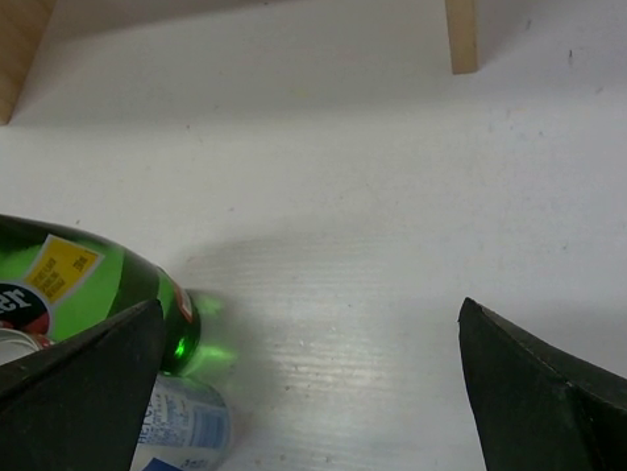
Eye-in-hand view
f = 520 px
- I'd like the distance from the camera to pixel <463, 469>.
1: 50.7cm
2: 108.5cm
3: 23.7cm
4: 232.1cm
- 3
- I'd like the distance from the camera to pixel <497, 222>.
1: 28.0cm
2: 46.2cm
3: 126.0cm
4: 76.3cm
- 1
- I'd like the distance from the camera to pixel <463, 330>.
1: 14.3cm
2: 8.9cm
- 1
- I'd like the distance from the camera to pixel <456, 50>.
1: 30.9cm
2: 70.0cm
3: 46.5cm
4: 105.4cm
- 1
- I'd like the distance from the camera to pixel <588, 45>.
1: 30.6cm
2: 60.3cm
3: 15.6cm
4: 118.7cm
- 1
- I'd like the distance from the camera to pixel <408, 434>.
1: 25.1cm
2: 46.4cm
- 1
